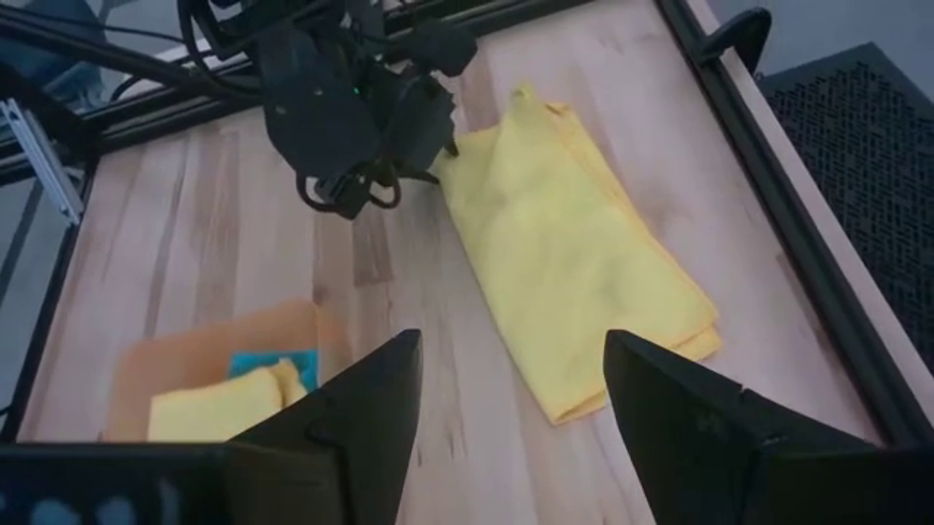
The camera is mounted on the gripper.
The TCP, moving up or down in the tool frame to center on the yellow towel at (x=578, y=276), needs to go 9.3 cm down.
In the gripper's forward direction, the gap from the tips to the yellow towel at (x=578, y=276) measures 27.2 cm.
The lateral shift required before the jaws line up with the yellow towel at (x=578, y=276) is 8.1 cm to the right.
